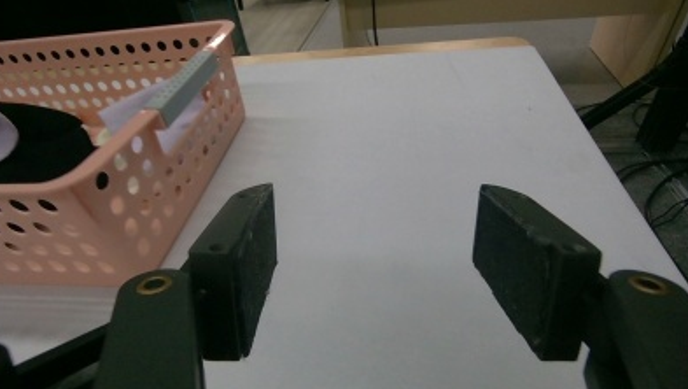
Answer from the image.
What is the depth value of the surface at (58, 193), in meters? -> 0.16
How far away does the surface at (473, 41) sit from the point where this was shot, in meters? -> 0.47
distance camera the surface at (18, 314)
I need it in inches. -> 9
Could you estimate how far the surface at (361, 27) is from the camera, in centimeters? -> 147
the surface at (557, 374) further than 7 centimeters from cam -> yes
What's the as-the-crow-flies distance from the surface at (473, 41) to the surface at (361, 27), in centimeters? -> 110
